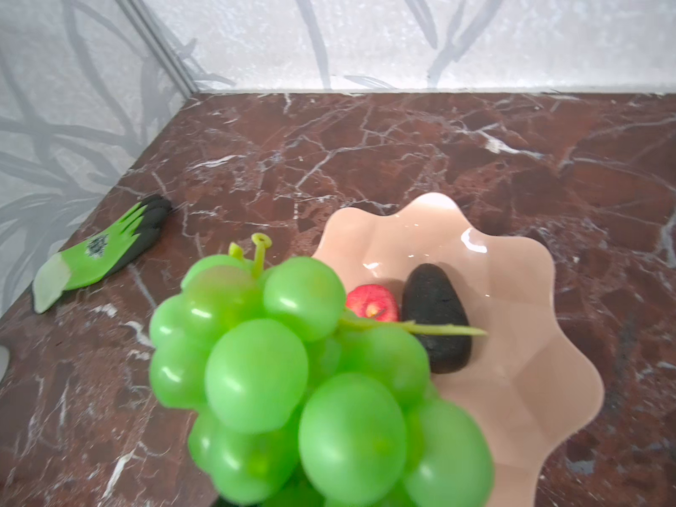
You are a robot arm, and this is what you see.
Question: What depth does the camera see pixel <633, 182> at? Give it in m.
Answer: 0.300 m

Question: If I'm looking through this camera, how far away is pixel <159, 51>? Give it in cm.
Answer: 64.1 cm

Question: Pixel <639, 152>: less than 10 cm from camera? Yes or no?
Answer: no

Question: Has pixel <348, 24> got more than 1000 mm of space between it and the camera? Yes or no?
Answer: no

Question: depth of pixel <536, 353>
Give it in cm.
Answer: 21.5 cm

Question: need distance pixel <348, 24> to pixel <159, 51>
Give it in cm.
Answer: 45.7 cm

